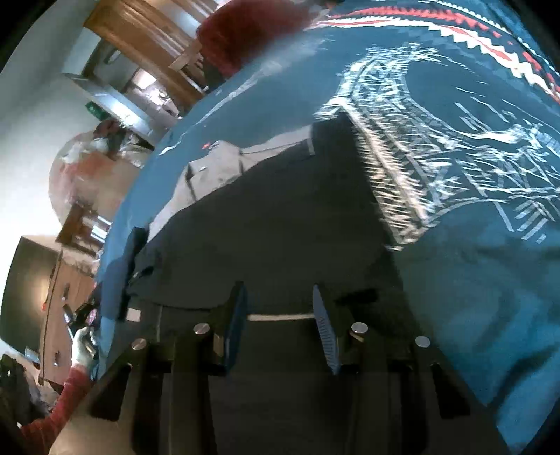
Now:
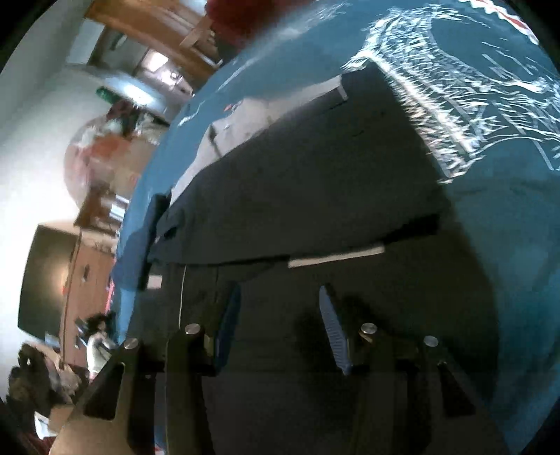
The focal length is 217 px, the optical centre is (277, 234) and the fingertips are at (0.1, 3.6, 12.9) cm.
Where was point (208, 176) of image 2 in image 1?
[183, 219]
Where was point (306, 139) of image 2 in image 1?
[274, 191]
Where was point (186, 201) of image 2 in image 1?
[161, 242]
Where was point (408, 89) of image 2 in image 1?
[373, 145]
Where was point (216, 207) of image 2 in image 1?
[189, 252]
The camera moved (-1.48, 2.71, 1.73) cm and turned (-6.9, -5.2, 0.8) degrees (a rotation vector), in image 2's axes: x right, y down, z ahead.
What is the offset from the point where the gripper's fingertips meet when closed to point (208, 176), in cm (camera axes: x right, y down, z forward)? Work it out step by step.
Same point in image 1: (183, 219)
Lens distortion: too large to triangulate
Depth: about 30.6 cm
Right of the camera: about -10.3 cm
Down from the camera: about -8.6 cm
Offset = (right, down, depth) - fingertips = (-10.3, -8.6, 30.6) - (0.1, 3.6, 12.9) = (-10.4, -12.2, 17.7) cm
Between the fingers? no
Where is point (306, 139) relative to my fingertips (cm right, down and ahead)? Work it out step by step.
Same point in image 1: (274, 191)
Lens distortion: too large to triangulate
Depth: about 20.0 cm
Right of the camera: about 2.9 cm
Down from the camera: about -9.4 cm
Offset = (right, down, depth) - fingertips = (2.9, -9.4, 20.0) - (0.1, 3.6, 12.9) = (2.8, -13.0, 7.1) cm
Between the fingers? no
